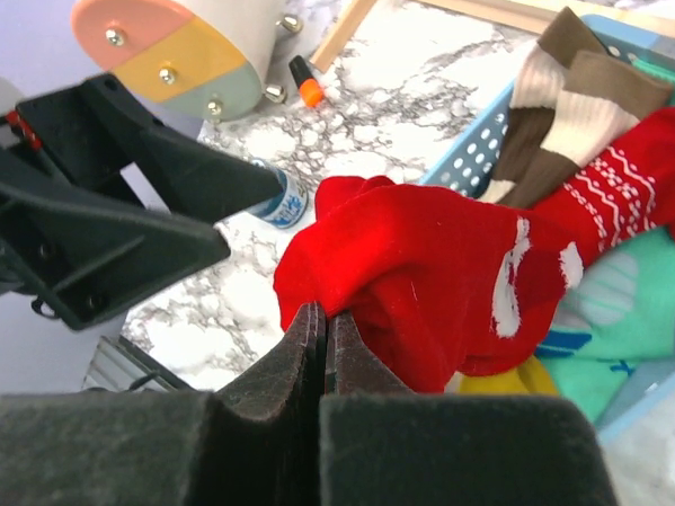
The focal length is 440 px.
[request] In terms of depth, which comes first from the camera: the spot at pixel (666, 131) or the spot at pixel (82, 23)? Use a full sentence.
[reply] Comparing the spot at pixel (666, 131) with the spot at pixel (82, 23), the nearer to the camera is the spot at pixel (666, 131).
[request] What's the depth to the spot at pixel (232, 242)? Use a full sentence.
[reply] Looking through the camera, the spot at pixel (232, 242) is about 24.5 inches away.
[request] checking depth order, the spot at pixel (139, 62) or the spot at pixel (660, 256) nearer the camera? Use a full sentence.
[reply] Of the spot at pixel (139, 62) and the spot at pixel (660, 256), the camera is closer to the spot at pixel (660, 256).
